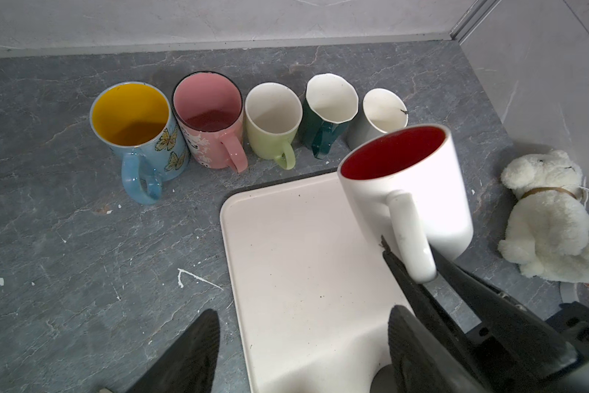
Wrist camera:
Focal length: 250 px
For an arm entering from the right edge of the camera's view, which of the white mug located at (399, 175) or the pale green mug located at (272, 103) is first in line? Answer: The white mug.
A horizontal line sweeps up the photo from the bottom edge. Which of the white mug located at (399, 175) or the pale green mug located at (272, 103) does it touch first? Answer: The white mug.
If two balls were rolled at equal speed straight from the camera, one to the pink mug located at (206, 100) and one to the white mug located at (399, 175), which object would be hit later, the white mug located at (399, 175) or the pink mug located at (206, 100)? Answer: The pink mug.
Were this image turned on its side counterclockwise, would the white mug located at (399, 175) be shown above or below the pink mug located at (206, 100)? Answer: Above.
